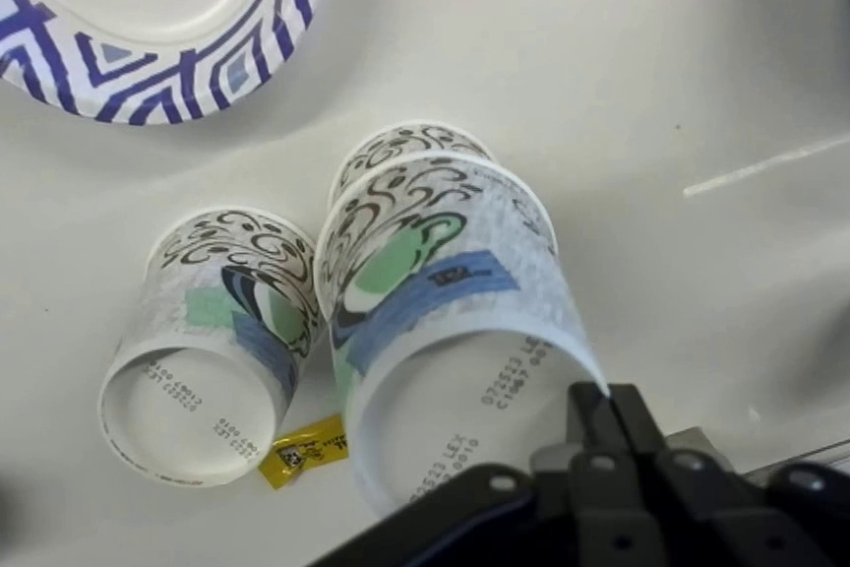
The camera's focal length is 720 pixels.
depth at the patterned plate near 134,83: 11.1 in
the paper cup near 221,334 span across: 2.4 in
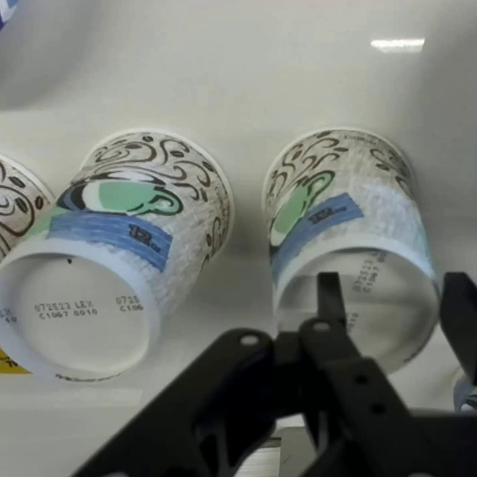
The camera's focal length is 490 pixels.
depth at the paper cup near 99,273: 6.6 in
